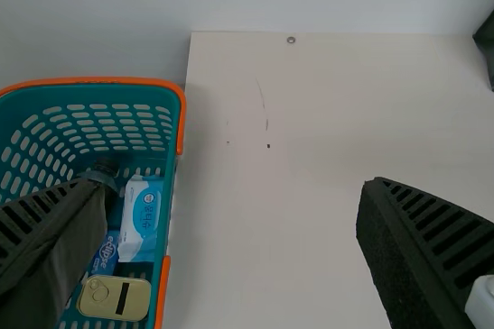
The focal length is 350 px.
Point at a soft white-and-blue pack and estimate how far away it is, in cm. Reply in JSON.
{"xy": [140, 216], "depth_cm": 54.4}
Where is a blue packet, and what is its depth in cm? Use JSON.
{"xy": [106, 255], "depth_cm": 54.3}
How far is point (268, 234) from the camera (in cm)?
44.7
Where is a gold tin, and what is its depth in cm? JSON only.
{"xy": [114, 297], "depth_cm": 49.3}
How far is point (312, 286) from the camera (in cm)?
42.0
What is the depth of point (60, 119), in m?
0.545
